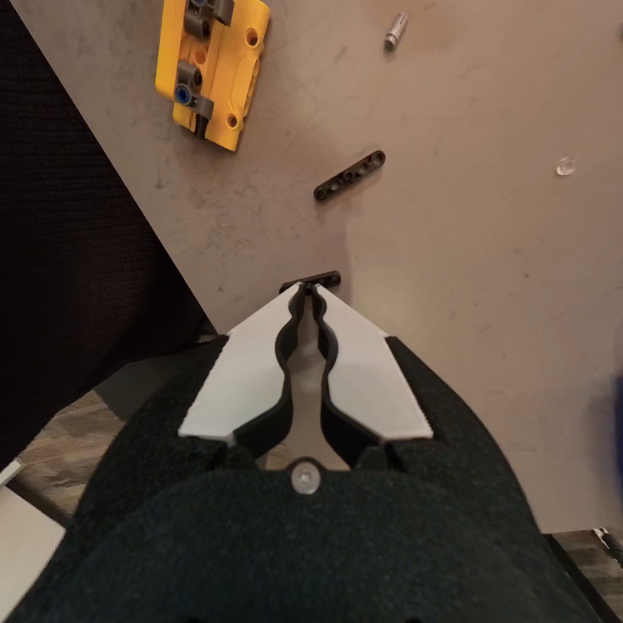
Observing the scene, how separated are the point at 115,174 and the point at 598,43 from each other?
25.0 centimetres

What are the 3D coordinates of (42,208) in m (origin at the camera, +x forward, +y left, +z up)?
(0.147, 0.151, 0.058)

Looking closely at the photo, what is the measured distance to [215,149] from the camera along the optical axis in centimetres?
14.0

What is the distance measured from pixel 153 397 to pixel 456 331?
0.573ft

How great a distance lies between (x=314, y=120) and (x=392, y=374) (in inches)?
5.06

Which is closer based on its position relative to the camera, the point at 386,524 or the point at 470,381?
the point at 386,524

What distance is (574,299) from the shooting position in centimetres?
16.0

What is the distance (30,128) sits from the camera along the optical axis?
137mm

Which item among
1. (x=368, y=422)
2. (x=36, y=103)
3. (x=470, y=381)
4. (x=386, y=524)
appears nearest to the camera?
(x=386, y=524)

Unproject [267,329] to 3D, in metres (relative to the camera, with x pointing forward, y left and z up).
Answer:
(0.099, 0.016, -0.007)

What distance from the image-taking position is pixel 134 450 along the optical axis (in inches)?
2.37

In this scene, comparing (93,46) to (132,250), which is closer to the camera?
(93,46)

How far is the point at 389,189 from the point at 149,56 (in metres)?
0.133

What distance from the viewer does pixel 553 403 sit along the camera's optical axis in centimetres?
19.4

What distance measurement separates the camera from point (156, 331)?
245mm

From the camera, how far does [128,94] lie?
13.2 centimetres

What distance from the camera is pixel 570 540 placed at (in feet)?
4.798
